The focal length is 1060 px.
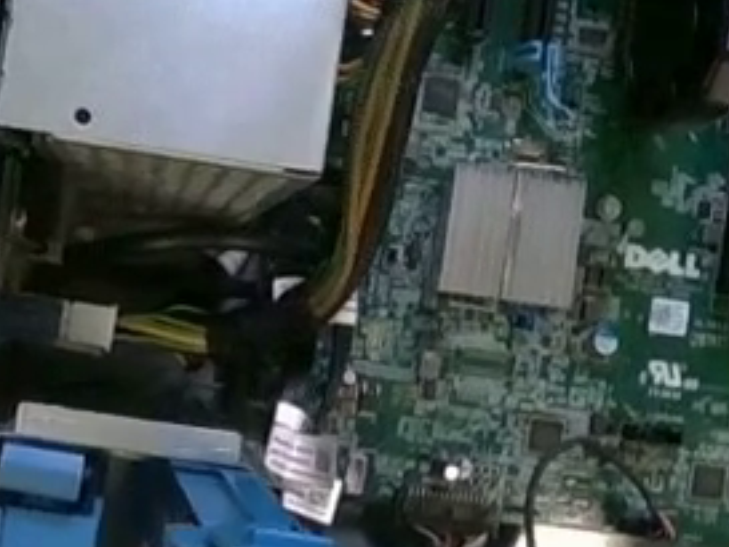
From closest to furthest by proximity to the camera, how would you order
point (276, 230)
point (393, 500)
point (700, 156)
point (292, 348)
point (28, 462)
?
point (28, 462)
point (276, 230)
point (292, 348)
point (393, 500)
point (700, 156)

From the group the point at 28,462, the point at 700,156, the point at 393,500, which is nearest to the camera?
the point at 28,462

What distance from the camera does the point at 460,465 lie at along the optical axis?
357mm

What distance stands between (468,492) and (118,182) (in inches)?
6.90

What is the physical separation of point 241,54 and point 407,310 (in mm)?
169

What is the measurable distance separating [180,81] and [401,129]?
0.09m

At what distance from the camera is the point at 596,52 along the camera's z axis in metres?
0.37

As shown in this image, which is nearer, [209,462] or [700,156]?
[209,462]

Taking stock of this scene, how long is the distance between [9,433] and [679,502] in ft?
0.83

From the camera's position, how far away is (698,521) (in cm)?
37.6

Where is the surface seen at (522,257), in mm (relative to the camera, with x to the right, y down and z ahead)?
(49, -5, 353)

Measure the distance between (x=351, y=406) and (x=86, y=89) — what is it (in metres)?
0.18

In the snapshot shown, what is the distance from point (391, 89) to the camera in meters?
0.27

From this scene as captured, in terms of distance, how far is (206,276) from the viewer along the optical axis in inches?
11.30

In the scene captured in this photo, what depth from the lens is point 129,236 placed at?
0.26 m

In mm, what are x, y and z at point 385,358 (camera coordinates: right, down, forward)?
(6, 28, 353)

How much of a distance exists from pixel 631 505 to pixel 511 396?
5.6 cm

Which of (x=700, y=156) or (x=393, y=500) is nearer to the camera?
(x=393, y=500)

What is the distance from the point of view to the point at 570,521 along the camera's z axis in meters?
0.37

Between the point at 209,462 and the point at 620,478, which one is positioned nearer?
the point at 209,462

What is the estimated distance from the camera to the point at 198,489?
18.6 centimetres

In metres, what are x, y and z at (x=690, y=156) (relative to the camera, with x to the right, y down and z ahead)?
(0.106, -0.039, 0.379)

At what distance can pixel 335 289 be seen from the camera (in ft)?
0.91
